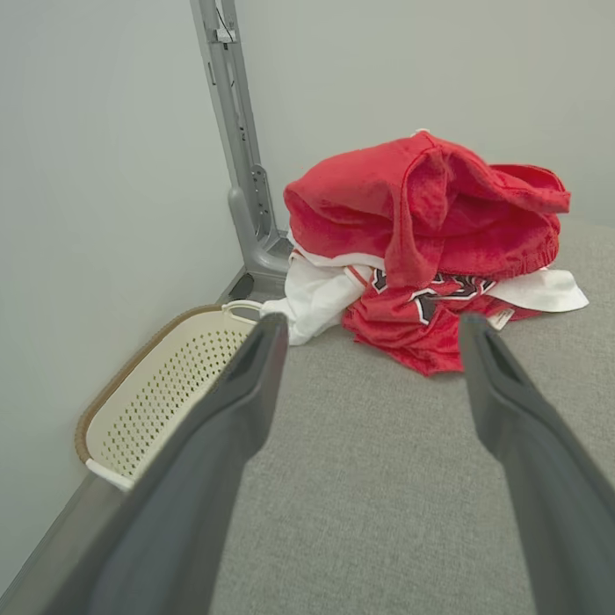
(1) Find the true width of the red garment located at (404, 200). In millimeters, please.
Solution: Around 98 millimeters, I'd say.
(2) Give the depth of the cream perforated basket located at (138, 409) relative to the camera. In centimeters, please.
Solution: 61.7 centimeters.
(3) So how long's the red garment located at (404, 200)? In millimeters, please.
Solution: That's around 199 millimeters.
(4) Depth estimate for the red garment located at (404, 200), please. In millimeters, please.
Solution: Around 259 millimeters.
